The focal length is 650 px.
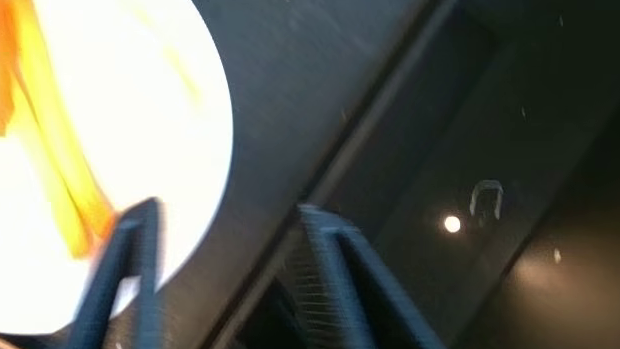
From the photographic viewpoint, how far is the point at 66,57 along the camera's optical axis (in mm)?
213

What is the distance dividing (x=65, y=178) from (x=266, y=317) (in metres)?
0.095

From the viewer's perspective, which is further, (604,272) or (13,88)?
(604,272)

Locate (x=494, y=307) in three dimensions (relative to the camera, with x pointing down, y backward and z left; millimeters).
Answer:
(56, -279, -74)

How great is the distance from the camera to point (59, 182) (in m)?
0.218

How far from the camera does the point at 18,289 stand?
19.7 cm

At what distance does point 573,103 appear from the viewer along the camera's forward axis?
0.276 meters

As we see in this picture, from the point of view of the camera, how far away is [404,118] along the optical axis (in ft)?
0.844

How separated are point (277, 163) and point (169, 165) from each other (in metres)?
0.043

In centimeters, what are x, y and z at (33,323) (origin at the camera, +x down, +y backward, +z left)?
(4.6, -18.5, 8.6)

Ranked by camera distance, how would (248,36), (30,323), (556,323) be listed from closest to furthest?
1. (30,323)
2. (248,36)
3. (556,323)

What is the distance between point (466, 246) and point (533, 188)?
34 mm

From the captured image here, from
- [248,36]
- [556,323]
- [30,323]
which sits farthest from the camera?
[556,323]

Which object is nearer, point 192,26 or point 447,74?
point 192,26

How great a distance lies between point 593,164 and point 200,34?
174mm

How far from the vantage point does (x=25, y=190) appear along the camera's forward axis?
0.712 ft

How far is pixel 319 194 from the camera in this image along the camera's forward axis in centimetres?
24.8

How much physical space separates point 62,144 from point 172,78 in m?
0.045

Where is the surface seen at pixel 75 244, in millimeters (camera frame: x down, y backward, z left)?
(25, -220, 84)

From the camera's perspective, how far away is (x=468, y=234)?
0.891 feet

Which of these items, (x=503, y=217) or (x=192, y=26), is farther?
(x=503, y=217)

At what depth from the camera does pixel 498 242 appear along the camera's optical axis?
0.275 m

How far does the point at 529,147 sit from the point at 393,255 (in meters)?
0.067
